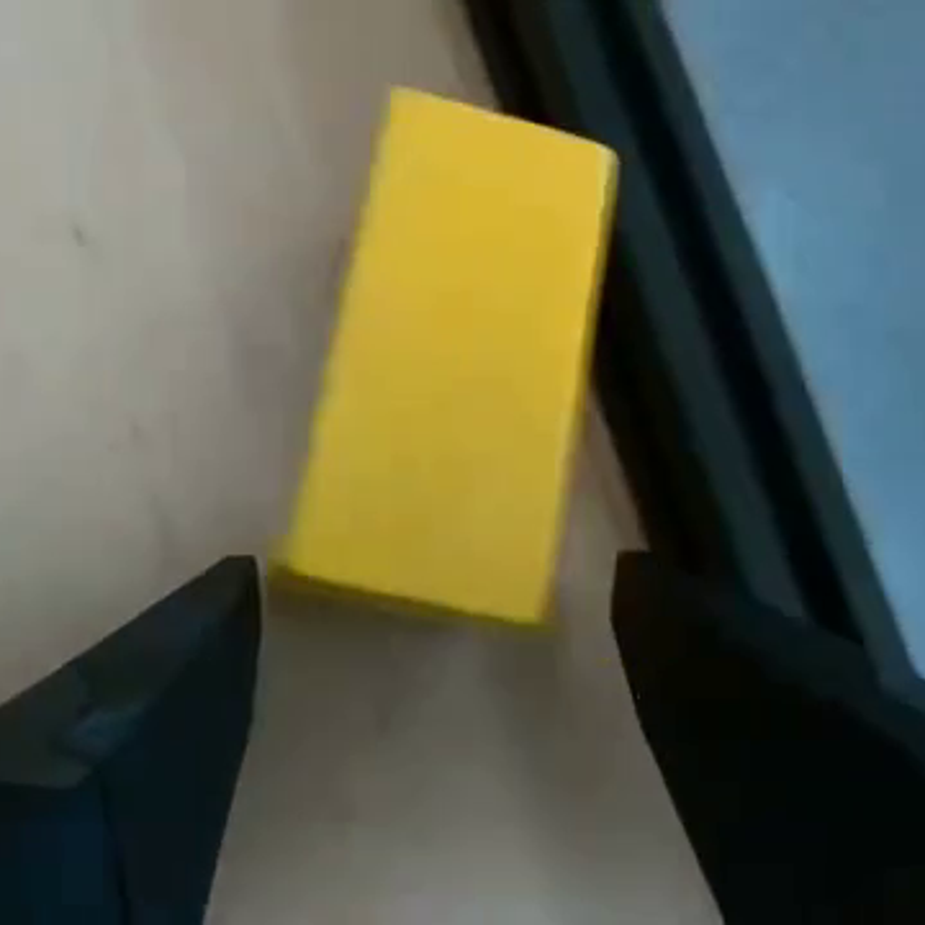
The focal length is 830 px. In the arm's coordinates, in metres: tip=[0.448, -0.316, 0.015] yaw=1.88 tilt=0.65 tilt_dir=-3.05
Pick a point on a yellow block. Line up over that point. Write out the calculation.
Yellow block: pixel (453, 363)
Going straight down, the gripper lands at: (426, 597)
Error right in the image: about -0.003 m
Error up in the image: about 0.023 m
Image right, in the arm's axes = (cos(yaw), sin(yaw)) = (cos(1.88), sin(1.88)) = (-0.304, 0.953)
Image up, in the arm's axes = (-sin(yaw), cos(yaw)) = (-0.953, -0.304)
Move = error right * image right + error up * image up = -0.003 * (-0.304, 0.953) + 0.023 * (-0.953, -0.304) = (-0.021, -0.010) m
New position = tip + move = (0.448, -0.316) + (-0.021, -0.010) = (0.427, -0.326) m
Length of the move = sqrt((-0.021)^2 + (-0.010)^2) = 0.023 m
Lined up to begin with (within 0.02 m)? 0.023 >= 0.02, so no
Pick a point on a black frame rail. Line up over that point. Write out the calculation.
Black frame rail: pixel (684, 386)
Going straight down, the gripper lands at: (426, 597)
Error right in the image: about 0.035 m
Error up in the image: about 0.028 m
Image right, in the arm's axes = (cos(yaw), sin(yaw)) = (cos(1.88), sin(1.88)) = (-0.304, 0.953)
Image up, in the arm's axes = (-sin(yaw), cos(yaw)) = (-0.953, -0.304)
Move = error right * image right + error up * image up = 0.035 * (-0.304, 0.953) + 0.028 * (-0.953, -0.304) = (-0.037, 0.025) m
New position = tip + move = (0.448, -0.316) + (-0.037, 0.025) = (0.411, -0.291) m
Length of the move = sqrt((-0.037)^2 + 0.025^2) = 0.045 m
Lined up to begin with (within 0.02 m)? 0.045 >= 0.02, so no
